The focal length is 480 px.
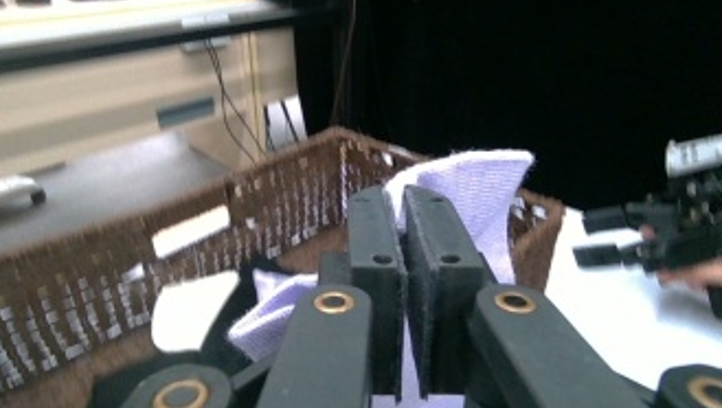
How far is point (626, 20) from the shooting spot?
1.14 metres

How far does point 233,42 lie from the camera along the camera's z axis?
1.66m

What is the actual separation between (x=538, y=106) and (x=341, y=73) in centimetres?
65.9

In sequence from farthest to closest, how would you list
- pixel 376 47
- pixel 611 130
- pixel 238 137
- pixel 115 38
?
1. pixel 238 137
2. pixel 376 47
3. pixel 611 130
4. pixel 115 38

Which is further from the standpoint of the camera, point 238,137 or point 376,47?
point 238,137

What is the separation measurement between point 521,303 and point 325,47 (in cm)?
168.6

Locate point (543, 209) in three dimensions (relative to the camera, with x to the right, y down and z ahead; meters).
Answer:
(0.149, 0.004, 0.395)

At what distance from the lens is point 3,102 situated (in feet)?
4.09

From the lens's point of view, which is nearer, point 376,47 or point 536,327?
point 536,327

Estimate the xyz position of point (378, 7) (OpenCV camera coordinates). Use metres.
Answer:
(0.059, -0.670, 1.619)

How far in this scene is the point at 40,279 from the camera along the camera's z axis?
34.9 centimetres

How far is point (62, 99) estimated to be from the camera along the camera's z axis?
1346mm

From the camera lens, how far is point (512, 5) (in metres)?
1.33

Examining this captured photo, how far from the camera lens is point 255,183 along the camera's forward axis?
1.539 ft

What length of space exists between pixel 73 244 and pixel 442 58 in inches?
54.79

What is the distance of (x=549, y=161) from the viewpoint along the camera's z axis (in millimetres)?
1400

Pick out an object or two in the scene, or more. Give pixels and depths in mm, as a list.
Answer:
- basket (77, 297): 372 mm

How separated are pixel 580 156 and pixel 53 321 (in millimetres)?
1301
